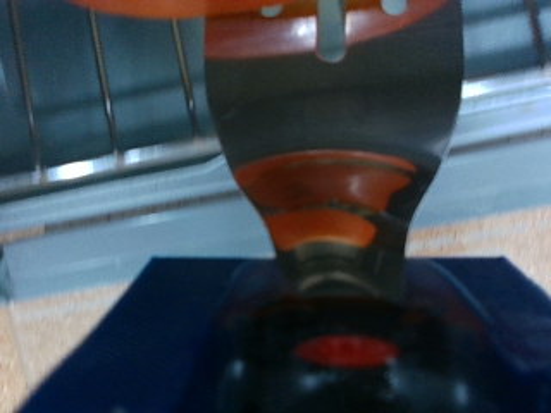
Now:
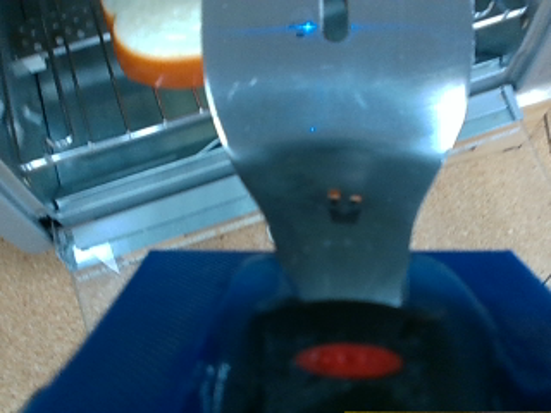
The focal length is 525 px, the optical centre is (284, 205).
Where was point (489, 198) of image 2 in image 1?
out of view
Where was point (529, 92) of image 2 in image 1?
out of view
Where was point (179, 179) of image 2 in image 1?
[175, 198]
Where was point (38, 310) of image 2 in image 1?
hidden
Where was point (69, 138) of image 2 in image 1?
out of view
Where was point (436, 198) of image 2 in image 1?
out of view
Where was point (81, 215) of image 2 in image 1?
[11, 234]
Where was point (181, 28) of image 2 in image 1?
out of view
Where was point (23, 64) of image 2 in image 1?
out of view
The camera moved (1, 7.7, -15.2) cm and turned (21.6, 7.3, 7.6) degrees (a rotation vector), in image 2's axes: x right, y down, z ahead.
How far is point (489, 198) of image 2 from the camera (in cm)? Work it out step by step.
Same point in image 1: out of view, so can't triangulate
Depth by eye ≈ 38.2 cm
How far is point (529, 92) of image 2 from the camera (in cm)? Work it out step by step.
Same point in image 1: out of view, so can't triangulate
Depth by eye ≈ 33.3 cm
